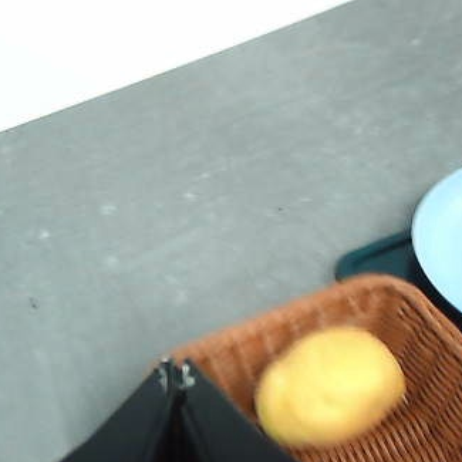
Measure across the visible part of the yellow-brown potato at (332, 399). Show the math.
Actual size ≈ 6.4 cm
Opposite edges: (302, 338), (351, 436)
Size in the image = √((351 − 302)² + (436 − 338)²) = 110 px
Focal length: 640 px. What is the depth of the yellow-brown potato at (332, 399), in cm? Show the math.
Depth = focal length × actual size ÷ size in the image = 640 × 6.4 ÷ 110 = 37.2 cm
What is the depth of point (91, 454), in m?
0.092
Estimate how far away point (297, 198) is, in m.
0.597
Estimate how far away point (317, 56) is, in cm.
75.1
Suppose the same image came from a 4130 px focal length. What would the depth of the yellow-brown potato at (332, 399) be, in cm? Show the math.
Depth = focal length × actual size ÷ size in the image = 4130 × 6.4 ÷ 110 = 240.3 cm
